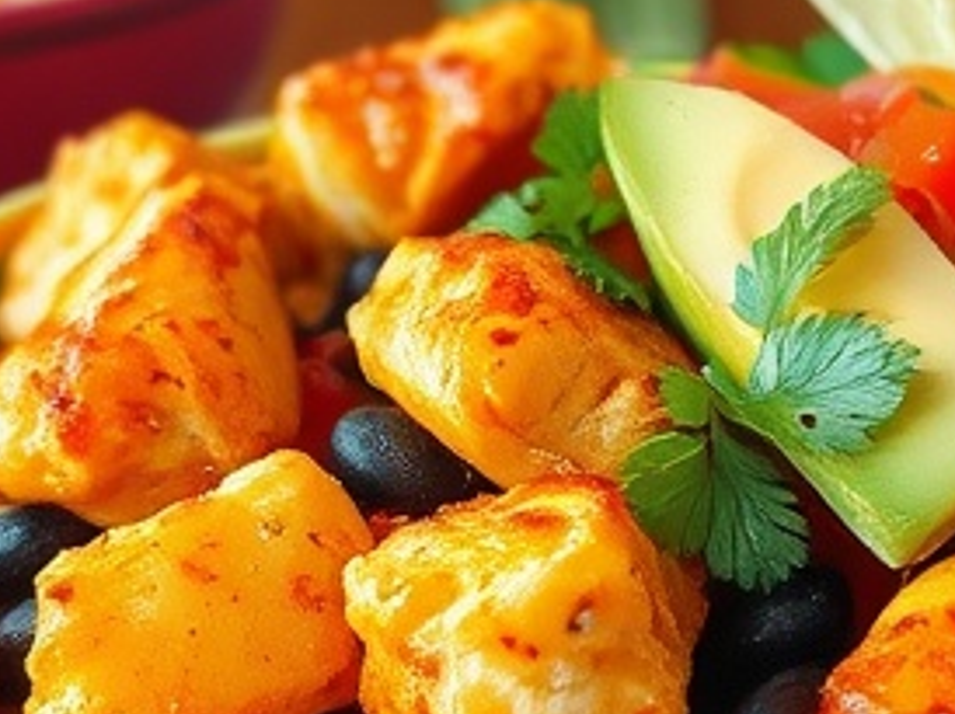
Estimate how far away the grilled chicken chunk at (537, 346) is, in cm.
32.9
